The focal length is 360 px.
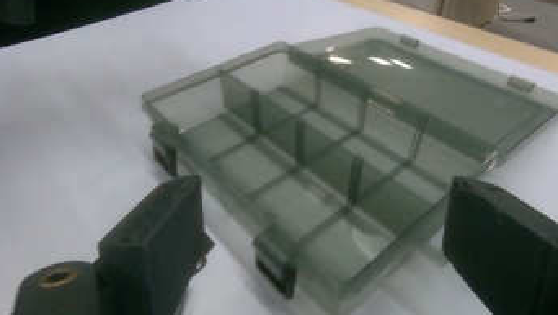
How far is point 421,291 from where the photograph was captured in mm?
181

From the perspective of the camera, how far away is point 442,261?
0.635 feet

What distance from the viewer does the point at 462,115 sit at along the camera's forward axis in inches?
11.39

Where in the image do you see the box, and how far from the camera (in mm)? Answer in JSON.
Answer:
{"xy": [314, 149], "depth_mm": 230}

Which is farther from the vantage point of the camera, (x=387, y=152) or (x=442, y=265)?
(x=387, y=152)

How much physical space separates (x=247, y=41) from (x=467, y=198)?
0.36 metres

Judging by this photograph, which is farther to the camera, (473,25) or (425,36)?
(473,25)

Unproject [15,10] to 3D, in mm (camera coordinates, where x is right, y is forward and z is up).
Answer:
(-134, 187, 74)

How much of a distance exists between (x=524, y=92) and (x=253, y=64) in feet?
0.78

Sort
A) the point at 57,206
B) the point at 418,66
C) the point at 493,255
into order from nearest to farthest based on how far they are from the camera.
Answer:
the point at 493,255, the point at 57,206, the point at 418,66

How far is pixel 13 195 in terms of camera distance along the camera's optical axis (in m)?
0.25

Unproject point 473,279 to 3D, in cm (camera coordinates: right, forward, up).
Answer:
(4.5, 7.8, -2.8)

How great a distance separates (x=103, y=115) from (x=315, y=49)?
0.22 m

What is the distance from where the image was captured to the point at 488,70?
332 millimetres

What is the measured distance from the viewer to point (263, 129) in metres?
0.27

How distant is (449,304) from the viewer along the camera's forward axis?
0.574ft

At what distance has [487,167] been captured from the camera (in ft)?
0.63

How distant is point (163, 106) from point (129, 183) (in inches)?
2.40
